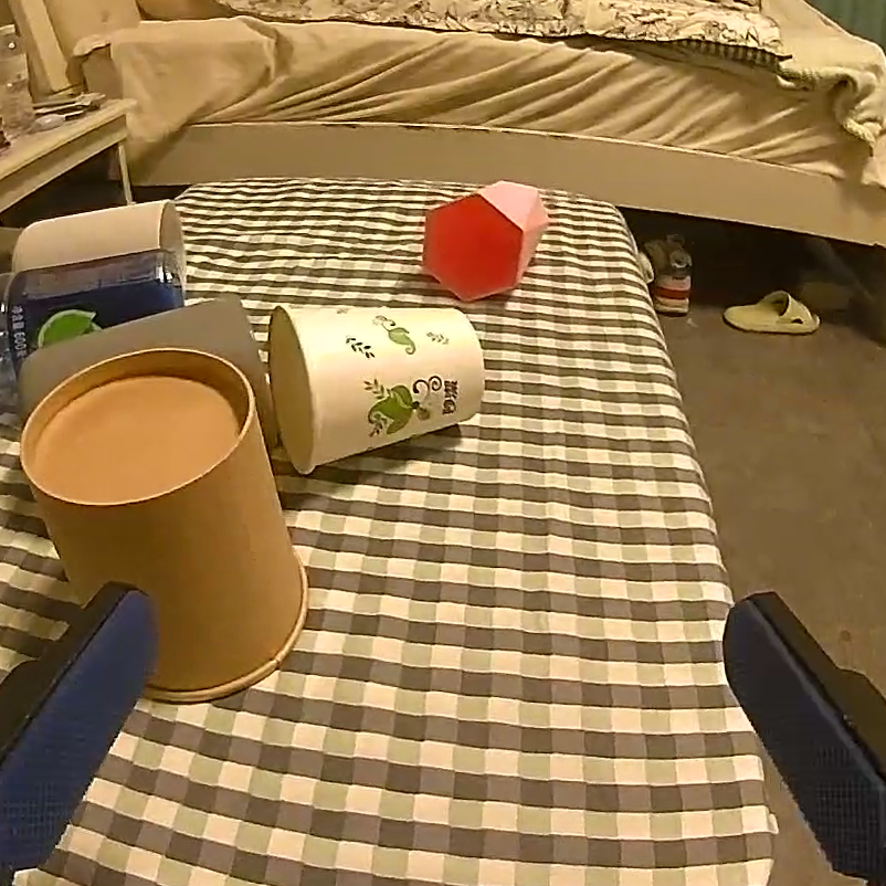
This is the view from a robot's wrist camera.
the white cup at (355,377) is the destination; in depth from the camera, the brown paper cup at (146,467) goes farther
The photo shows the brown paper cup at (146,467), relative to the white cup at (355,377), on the left.
